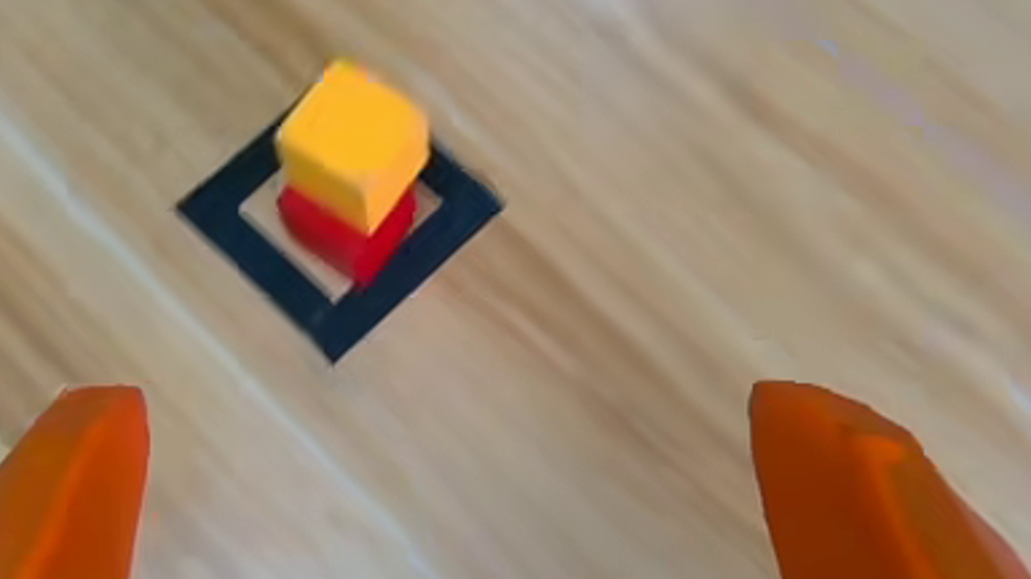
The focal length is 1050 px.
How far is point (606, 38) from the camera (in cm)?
46.9
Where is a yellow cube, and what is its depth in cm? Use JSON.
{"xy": [352, 146], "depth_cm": 37.4}
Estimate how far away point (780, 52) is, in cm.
46.4
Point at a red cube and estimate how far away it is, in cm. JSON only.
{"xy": [360, 253], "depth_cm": 41.7}
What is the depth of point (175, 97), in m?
0.471
